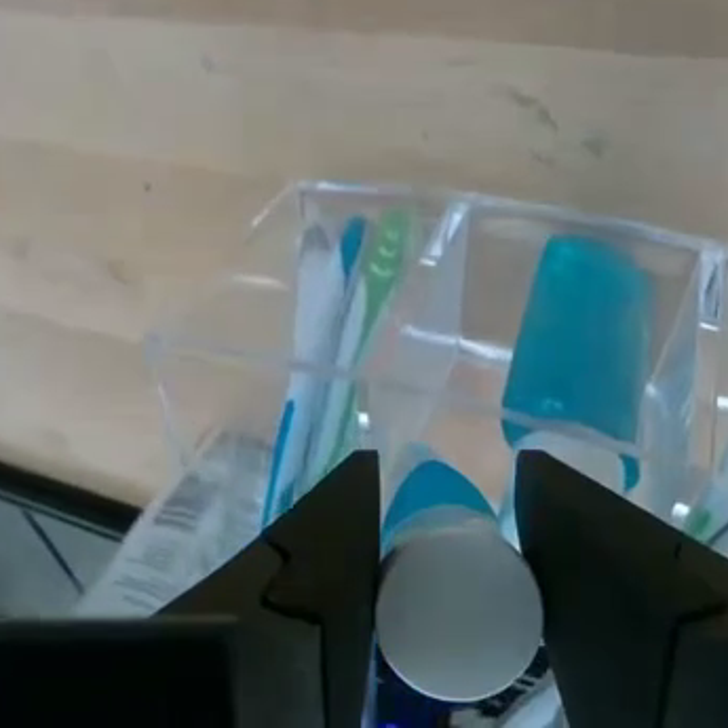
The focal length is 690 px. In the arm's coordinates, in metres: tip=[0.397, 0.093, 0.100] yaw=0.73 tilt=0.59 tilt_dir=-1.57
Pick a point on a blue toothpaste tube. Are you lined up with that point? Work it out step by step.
Blue toothpaste tube: at (446, 600)
Spot straight below the gripper: (586, 173)
Offset right in the picture ≈ 0.008 m (measured parallel to the ground, though from here the point appears left of the landing spot)
Offset up in the picture ≈ 0.006 m (measured parallel to the ground, though from here the point appears below the landing spot)
Picture right, in the arm's axes = (cos(yaw), sin(yaw)) = (cos(0.73), sin(0.73)) = (0.745, 0.667)
Picture up, in the arm's axes = (-sin(yaw), cos(yaw)) = (-0.667, 0.745)
Move = offset right × picture right + offset up × picture up = 0.008 × (0.745, 0.667) + 0.006 × (-0.667, 0.745) = (0.002, 0.010) m
Target = tip + move = (0.397, 0.093) + (0.002, 0.010) = (0.399, 0.103) m
Distance to move = √(0.002² + 0.010²) = 0.010 m
Lined up (within 0.02 m)? 0.010 < 0.02, so yes
